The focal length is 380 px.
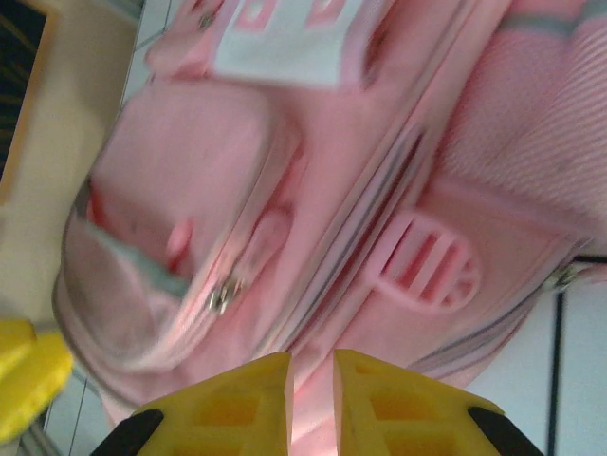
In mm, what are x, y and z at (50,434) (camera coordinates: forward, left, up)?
(520, 354, -283)

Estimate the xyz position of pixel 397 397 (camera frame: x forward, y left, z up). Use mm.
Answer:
(71, -18, -31)

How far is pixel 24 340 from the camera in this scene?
0.588ft

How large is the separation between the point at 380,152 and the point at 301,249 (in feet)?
0.159

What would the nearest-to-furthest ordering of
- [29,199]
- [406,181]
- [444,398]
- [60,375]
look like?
[444,398] → [406,181] → [60,375] → [29,199]

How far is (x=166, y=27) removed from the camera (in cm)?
54.5

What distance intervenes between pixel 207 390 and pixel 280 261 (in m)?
0.086

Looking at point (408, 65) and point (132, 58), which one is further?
point (132, 58)

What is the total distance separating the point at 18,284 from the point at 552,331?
27.16 inches

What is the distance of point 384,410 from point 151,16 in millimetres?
697

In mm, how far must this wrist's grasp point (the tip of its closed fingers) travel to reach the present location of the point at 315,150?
94

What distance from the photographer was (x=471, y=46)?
151 millimetres

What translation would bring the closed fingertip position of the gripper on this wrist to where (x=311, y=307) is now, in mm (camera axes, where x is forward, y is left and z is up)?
(55, -1, 5)

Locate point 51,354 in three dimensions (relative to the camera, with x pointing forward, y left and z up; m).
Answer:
(0.218, 0.148, -0.072)

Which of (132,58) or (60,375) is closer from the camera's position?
(60,375)

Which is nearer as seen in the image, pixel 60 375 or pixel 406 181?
pixel 406 181

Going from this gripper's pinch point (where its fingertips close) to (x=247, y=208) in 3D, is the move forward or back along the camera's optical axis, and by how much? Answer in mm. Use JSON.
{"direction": "forward", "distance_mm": 62}

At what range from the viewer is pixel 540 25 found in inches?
6.04

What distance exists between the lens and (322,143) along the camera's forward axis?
0.511 feet

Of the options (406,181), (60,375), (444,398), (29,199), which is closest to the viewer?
(444,398)

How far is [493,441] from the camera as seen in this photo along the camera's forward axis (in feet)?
0.178

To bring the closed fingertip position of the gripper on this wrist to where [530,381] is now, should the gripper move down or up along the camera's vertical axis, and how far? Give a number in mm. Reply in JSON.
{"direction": "down", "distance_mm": 35}

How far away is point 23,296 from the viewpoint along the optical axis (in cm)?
58.0

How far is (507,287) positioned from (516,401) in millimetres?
64

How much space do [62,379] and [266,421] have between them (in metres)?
0.228

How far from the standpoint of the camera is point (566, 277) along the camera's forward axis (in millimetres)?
165

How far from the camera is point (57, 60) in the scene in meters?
0.608
